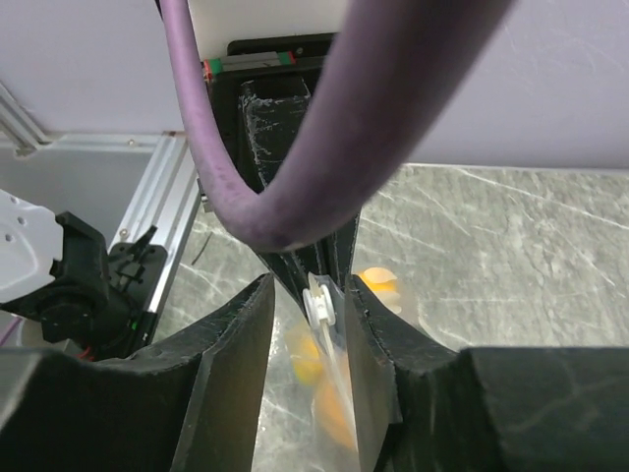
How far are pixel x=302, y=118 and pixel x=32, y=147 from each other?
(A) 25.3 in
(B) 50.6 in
A
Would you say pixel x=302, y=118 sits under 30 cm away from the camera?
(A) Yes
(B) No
A
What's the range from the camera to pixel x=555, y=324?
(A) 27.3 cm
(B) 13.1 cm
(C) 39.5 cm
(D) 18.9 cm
C
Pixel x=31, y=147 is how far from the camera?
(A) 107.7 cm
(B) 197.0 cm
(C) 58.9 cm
C
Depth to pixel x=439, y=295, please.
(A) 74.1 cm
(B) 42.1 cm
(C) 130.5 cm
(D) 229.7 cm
B
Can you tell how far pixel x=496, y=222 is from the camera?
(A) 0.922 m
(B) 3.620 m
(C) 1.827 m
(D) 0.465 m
D
